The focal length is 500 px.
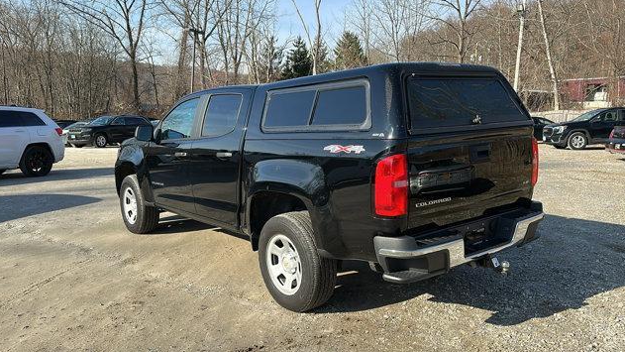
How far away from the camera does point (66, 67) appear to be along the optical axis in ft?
164

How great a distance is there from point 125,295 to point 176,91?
169 ft

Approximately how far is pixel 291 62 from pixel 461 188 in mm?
47639

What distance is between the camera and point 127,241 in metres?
6.43

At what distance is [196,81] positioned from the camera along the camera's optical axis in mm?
53810

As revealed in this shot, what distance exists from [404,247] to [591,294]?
7.05ft

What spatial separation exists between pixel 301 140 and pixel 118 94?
180 feet

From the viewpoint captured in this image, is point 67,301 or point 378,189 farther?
point 67,301

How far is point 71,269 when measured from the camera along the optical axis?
17.7ft

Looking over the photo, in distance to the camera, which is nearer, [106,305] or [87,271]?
[106,305]

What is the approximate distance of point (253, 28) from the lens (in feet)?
147

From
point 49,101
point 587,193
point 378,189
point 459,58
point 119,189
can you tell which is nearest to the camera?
point 378,189

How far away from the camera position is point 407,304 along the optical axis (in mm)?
4226

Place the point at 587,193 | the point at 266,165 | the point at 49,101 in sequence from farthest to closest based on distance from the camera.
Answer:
the point at 49,101
the point at 587,193
the point at 266,165

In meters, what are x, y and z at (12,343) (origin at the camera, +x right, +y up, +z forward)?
(-2.24, -1.25, 3.74)

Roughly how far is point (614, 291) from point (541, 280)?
587mm

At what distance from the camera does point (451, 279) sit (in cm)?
473

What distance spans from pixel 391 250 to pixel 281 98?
1776 mm

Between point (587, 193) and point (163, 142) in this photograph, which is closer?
point (163, 142)

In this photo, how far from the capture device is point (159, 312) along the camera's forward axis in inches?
166

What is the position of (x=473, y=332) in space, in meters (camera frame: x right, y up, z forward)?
(1.19, -1.15, 3.69)

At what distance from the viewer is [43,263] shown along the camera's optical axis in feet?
18.5

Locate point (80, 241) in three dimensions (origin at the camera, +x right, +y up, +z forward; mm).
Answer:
(-3007, -848, 6508)
